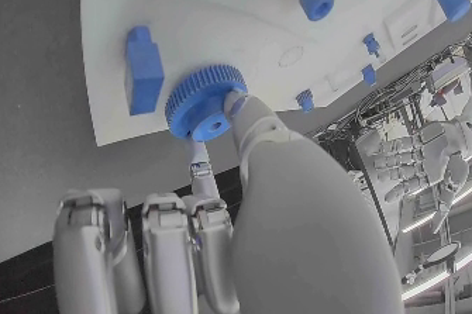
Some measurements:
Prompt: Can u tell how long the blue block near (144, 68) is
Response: 3.2 centimeters.

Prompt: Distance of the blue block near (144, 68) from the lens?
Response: 6.3 centimeters.

